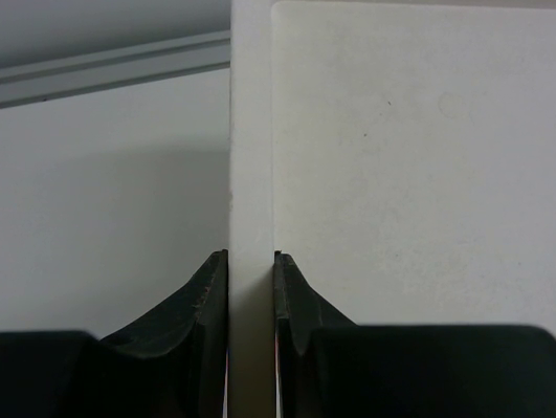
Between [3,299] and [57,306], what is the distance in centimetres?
5.3

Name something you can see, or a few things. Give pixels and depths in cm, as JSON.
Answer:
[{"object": "cabinet", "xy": [425, 149], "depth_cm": 19.1}]

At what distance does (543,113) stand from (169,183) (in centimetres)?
32.7

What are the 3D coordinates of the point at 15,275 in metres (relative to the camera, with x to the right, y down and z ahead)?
(-0.257, 0.064, 0.393)

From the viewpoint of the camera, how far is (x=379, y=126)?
7.54 inches

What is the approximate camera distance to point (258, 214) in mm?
136

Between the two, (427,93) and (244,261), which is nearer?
(244,261)

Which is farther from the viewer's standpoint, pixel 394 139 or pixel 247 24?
pixel 394 139

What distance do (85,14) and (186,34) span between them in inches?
4.38

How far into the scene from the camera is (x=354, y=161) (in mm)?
185

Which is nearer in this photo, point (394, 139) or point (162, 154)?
point (394, 139)

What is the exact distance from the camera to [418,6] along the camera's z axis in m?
0.211

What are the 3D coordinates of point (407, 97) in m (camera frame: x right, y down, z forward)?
(0.062, -0.053, 0.197)

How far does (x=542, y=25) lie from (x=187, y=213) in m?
0.321

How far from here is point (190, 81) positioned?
0.449 metres

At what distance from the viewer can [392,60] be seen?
0.201m

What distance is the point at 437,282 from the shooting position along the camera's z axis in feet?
0.574

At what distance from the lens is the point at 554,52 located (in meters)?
0.214
